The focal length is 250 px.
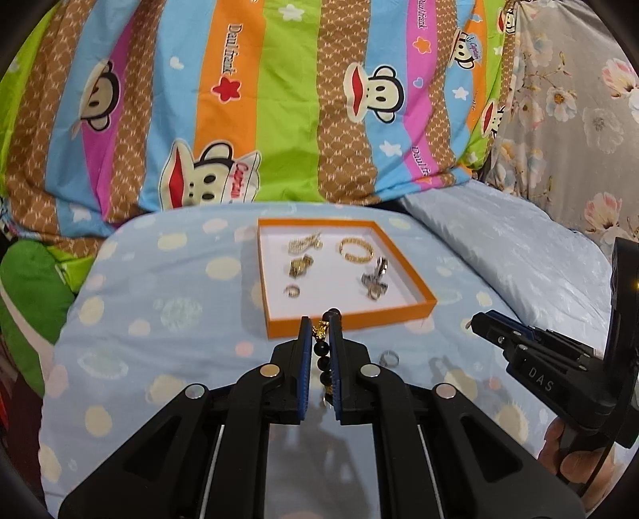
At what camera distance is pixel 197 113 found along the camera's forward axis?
0.39m

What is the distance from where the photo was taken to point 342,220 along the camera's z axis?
1.386 ft

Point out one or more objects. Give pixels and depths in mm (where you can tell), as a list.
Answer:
- striped monkey-print quilt (279, 100): 476 mm
- orange tray (347, 319)
- dark beaded bracelet (324, 352)
- silver ring (389, 357)

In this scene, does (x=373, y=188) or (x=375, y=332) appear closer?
(x=375, y=332)

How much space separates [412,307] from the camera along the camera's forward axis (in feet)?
0.89

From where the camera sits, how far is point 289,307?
0.28m

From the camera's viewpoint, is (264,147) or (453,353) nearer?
(453,353)

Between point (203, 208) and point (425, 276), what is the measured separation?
1.377 feet

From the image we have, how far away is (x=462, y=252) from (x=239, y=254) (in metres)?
0.41

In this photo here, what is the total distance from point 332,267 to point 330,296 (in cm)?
6.1

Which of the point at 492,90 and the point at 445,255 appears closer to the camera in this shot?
the point at 445,255

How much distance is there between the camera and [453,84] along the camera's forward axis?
0.64m

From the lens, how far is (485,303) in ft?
1.11

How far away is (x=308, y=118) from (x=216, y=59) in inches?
10.52

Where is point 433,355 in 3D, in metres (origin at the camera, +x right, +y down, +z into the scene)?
(0.134, 0.112, 0.250)

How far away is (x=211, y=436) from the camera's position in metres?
0.06

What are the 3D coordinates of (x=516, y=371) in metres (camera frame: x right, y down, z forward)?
(0.114, 0.064, 0.096)

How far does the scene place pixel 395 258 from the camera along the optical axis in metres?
0.38
